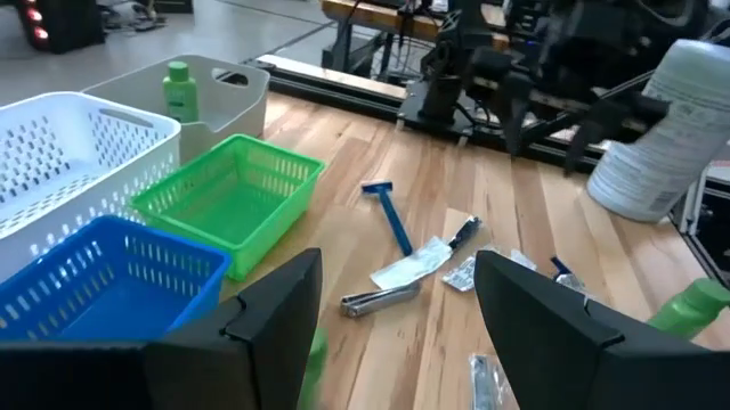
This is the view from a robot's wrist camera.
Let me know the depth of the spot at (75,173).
I'd estimate 39.8cm.
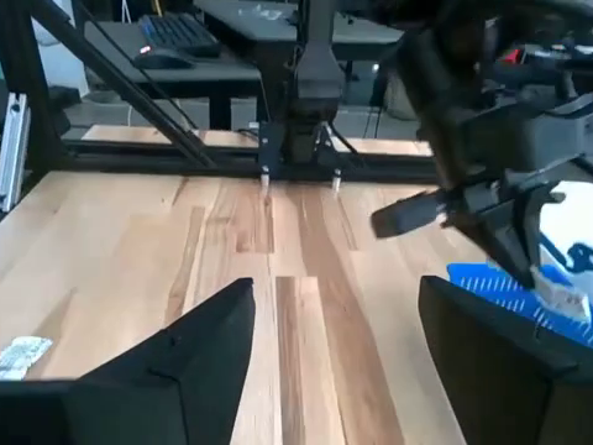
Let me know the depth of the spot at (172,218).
I'd estimate 50.0cm.
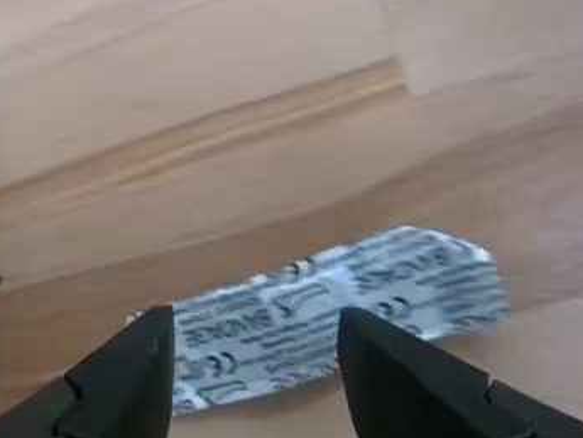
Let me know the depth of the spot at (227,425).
I'd estimate 13.6cm.
